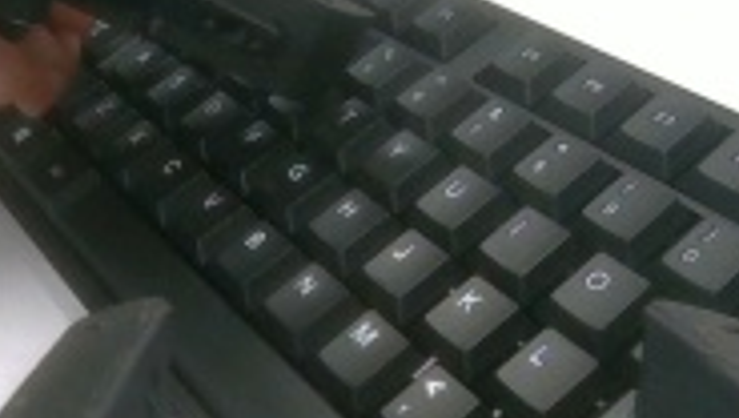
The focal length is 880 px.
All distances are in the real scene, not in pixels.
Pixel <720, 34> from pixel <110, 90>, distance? Roughly 16.6 cm.
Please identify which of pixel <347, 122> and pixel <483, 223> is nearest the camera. Pixel <483, 223>.
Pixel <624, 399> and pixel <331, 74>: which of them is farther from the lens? Pixel <331, 74>.
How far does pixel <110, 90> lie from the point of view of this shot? Roughly 25.1 cm.
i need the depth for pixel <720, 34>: Roughly 23.7 cm.
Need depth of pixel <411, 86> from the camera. Roughly 21.9 cm.
